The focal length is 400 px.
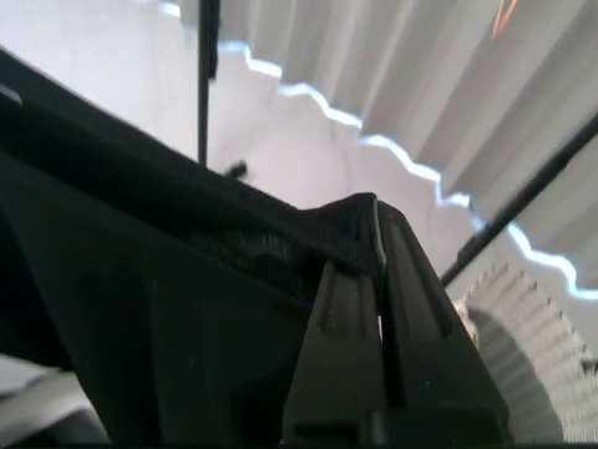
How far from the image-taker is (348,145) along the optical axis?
62.23 inches

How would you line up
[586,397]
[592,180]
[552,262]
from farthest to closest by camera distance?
[552,262]
[592,180]
[586,397]

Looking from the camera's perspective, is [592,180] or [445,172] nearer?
[592,180]

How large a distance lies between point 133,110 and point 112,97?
0.303ft

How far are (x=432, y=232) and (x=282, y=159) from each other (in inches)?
23.75

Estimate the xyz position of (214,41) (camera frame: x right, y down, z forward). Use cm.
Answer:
(-17.9, -39.4, 88.6)

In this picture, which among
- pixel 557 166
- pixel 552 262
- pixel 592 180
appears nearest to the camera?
pixel 557 166

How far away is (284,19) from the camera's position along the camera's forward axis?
1.479 meters

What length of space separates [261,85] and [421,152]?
70.8 centimetres

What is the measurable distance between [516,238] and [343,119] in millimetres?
822

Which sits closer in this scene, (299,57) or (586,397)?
(586,397)

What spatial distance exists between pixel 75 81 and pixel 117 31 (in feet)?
1.120

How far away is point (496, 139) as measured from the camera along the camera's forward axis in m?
1.261

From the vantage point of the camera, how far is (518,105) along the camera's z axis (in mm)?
1155

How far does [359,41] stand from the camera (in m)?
1.383

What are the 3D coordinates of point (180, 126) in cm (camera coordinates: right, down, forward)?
(-41.3, -34.4, 145.8)

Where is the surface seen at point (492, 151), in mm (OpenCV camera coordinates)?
(647, -244, 1293)

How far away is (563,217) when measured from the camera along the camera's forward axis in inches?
50.63

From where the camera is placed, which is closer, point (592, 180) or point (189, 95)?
point (592, 180)

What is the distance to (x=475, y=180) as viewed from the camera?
140.6cm

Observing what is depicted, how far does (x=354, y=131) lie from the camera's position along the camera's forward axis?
1.625m

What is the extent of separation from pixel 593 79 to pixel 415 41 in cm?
52.0

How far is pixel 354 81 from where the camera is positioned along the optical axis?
150.5 cm
